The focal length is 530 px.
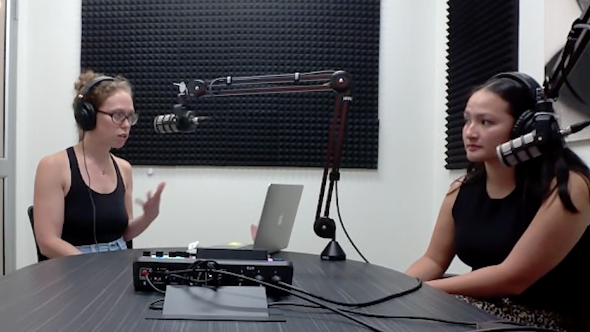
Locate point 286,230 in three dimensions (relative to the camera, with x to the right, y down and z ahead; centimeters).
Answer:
(-3, 23, 185)

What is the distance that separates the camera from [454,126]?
298cm

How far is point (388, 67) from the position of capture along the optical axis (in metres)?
3.27

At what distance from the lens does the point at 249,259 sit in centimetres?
116

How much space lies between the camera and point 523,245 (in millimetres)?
1297

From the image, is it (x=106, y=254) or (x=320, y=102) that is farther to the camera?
(x=320, y=102)

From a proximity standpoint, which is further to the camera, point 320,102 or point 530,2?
point 320,102

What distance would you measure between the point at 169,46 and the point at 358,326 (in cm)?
281

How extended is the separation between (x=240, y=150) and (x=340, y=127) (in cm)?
171

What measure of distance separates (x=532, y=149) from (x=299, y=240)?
253 centimetres

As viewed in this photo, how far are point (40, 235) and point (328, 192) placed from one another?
3.36 ft

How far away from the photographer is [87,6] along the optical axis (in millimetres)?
3383

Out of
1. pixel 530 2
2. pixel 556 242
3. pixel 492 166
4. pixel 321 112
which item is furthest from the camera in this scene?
pixel 321 112

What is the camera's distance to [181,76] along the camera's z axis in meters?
3.31

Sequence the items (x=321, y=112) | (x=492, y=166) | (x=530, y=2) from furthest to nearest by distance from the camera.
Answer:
(x=321, y=112) > (x=530, y=2) > (x=492, y=166)

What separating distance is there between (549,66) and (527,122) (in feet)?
4.65

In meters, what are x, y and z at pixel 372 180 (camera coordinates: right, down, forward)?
(0.48, 0.09, 3.26)

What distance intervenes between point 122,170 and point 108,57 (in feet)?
4.13

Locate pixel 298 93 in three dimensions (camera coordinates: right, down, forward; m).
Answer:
(0.02, -0.44, 3.27)

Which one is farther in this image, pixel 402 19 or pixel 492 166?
pixel 402 19

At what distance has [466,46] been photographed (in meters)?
2.89

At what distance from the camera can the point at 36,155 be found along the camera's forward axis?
3404 millimetres

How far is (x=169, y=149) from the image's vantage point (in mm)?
3309
